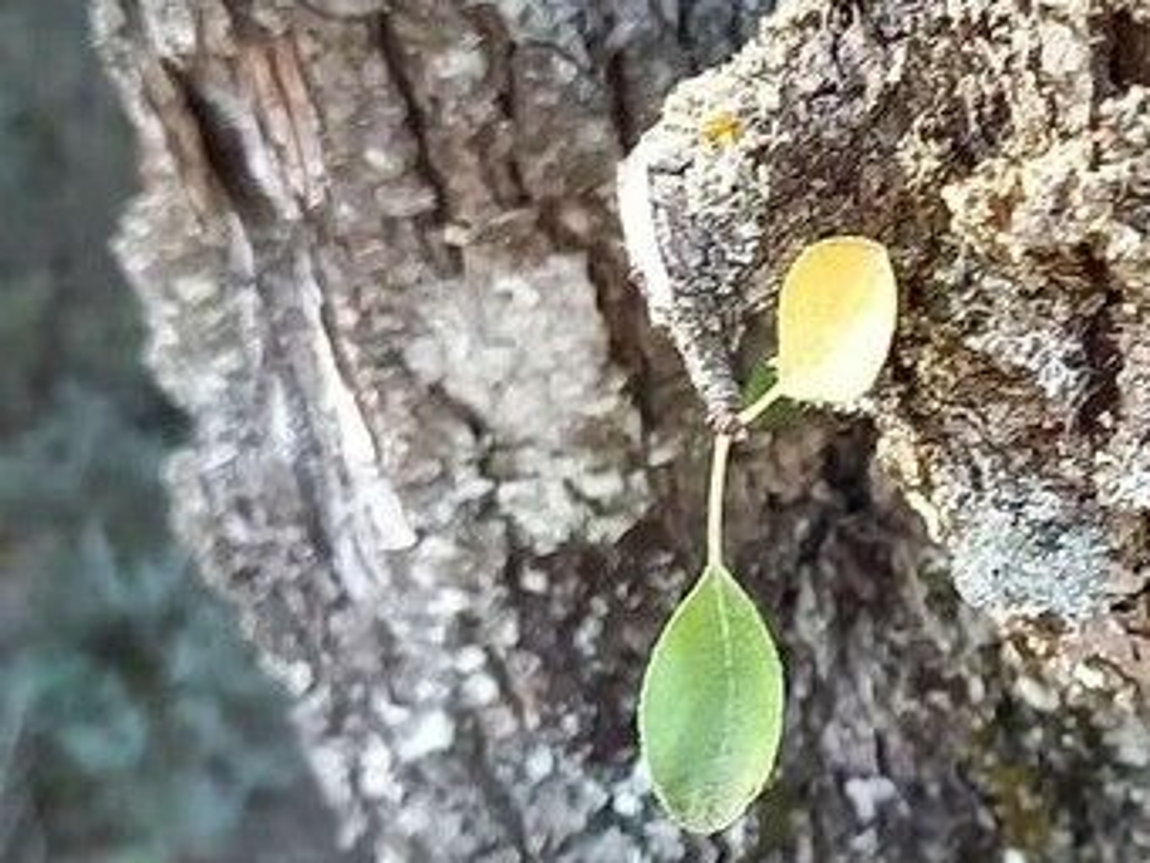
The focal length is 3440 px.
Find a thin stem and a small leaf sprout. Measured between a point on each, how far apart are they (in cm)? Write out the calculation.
Thin stem: pixel (716, 497), depth ~ 36.9 cm
Small leaf sprout: pixel (720, 615), depth ~ 38.5 cm
Difference in the image plane ~ 1.4 cm
Depth difference = 38.5 - 36.9 = 1.6 cm
Straight-line distance = sqrt(difference in the image plane**2 + depth difference**2) = sqrt(1.4**2 + 1.6**2) = 2.1 cm
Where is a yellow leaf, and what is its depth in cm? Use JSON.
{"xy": [838, 321], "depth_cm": 36.4}
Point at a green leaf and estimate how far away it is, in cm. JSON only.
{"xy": [713, 706], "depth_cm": 38.2}
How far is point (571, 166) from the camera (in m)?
0.422
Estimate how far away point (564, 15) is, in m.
0.412
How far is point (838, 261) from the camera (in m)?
0.364
